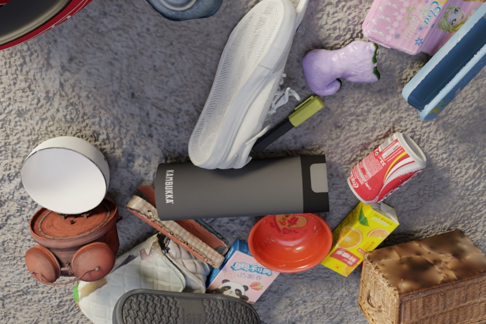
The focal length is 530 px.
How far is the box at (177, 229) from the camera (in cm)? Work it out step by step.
Opposite edges: (134, 193), (223, 260)
Actual span: about 17.4 cm
Apparent span = sqrt((223 - 134)^2 + (260 - 193)^2) = 111 px
Distance from the camera = focal length * actual span / apparent span = 530 * 17.4 / 111 = 83.1 cm
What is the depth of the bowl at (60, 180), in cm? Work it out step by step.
Opposite edges: (20, 175), (110, 175)
Actual span: about 12.5 cm
Apparent span = 110 - 20 = 90 px
Distance from the camera = focal length * actual span / apparent span = 530 * 12.5 / 90 = 73.6 cm
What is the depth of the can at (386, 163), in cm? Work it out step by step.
Opposite edges: (353, 193), (417, 144)
Actual span: about 11.6 cm
Apparent span = sqrt((417 - 353)^2 + (193 - 144)^2) = 81 px
Distance from the camera = focal length * actual span / apparent span = 530 * 11.6 / 81 = 75.9 cm
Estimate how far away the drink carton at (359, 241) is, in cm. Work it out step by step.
Opposite edges: (325, 266), (387, 205)
Actual span: about 13.9 cm
Apparent span = sqrt((387 - 325)^2 + (266 - 205)^2) = 87 px
Distance from the camera = focal length * actual span / apparent span = 530 * 13.9 / 87 = 84.7 cm
